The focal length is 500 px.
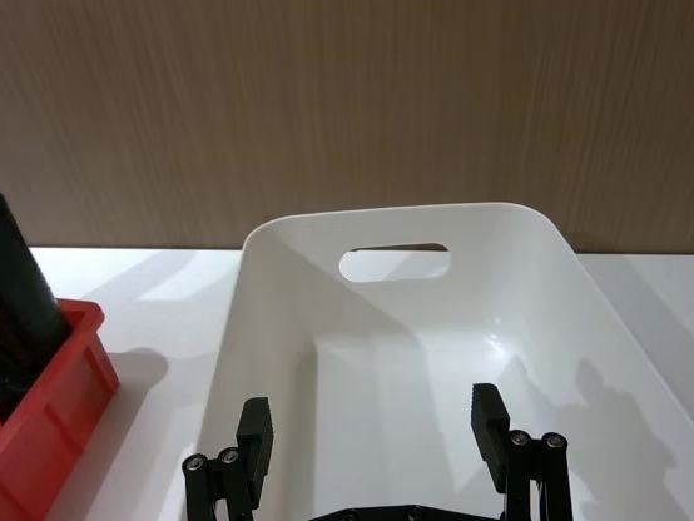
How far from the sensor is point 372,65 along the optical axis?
0.377 m

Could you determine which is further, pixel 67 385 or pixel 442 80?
pixel 442 80

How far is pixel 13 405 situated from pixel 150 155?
0.236m

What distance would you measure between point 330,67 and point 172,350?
0.847ft

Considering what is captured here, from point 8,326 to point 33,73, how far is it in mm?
243

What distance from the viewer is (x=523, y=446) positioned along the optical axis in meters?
0.138

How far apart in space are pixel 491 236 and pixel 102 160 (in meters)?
0.359

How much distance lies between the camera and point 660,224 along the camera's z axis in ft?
1.407

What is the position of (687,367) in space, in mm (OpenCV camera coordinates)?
(246, 78, 348)

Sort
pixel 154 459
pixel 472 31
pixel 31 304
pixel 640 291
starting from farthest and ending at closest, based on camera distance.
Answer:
pixel 640 291 → pixel 472 31 → pixel 154 459 → pixel 31 304

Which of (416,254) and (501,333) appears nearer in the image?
(501,333)

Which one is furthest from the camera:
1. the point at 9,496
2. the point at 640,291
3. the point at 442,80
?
the point at 640,291

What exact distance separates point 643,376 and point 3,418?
359 mm

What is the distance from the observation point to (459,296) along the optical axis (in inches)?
14.17

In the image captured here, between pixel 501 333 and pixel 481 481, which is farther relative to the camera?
pixel 501 333

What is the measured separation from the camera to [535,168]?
0.412m

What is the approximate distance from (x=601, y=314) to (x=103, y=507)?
0.306 metres

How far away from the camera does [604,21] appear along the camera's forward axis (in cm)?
33.8

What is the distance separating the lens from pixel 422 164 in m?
0.424

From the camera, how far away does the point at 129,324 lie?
42.9 cm

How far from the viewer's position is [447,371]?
1.173ft

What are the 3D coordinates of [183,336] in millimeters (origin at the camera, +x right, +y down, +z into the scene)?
(-136, 63, 414)

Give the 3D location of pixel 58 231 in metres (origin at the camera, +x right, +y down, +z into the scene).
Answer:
(-0.302, -0.031, 0.521)
